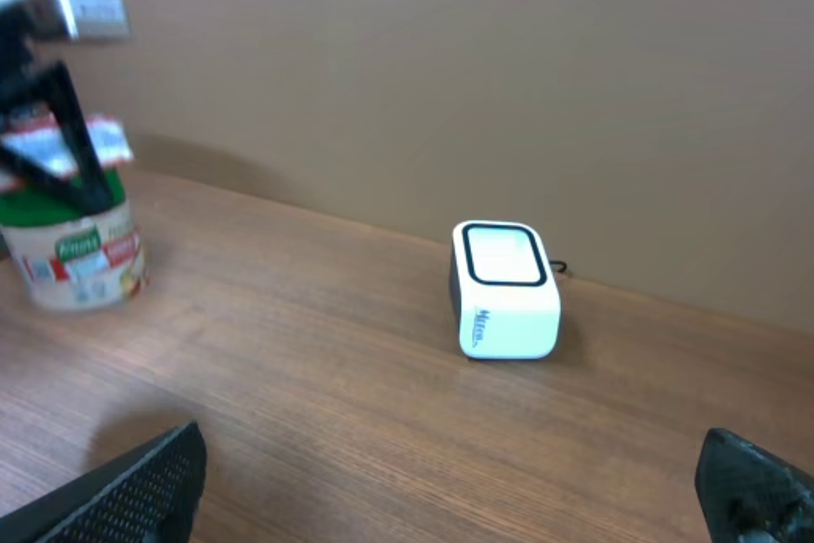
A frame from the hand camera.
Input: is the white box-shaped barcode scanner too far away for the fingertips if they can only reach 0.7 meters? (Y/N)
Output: N
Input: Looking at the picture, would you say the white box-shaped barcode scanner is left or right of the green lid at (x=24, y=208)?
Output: right
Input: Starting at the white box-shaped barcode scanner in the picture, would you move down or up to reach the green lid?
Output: up
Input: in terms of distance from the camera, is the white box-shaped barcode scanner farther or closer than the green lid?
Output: farther
